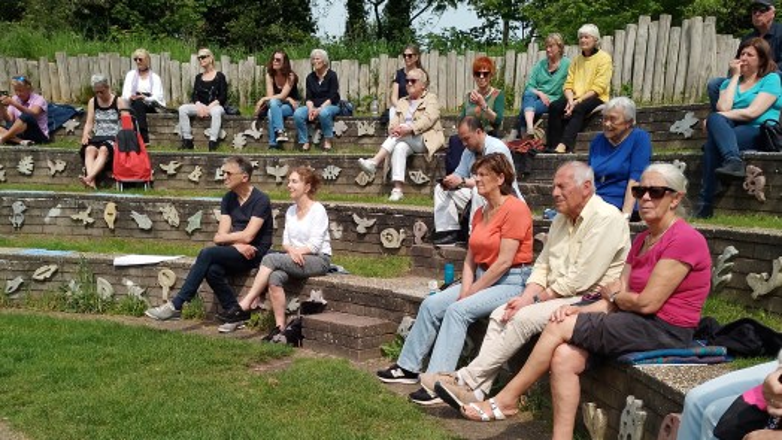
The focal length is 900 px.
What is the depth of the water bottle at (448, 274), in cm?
683.6
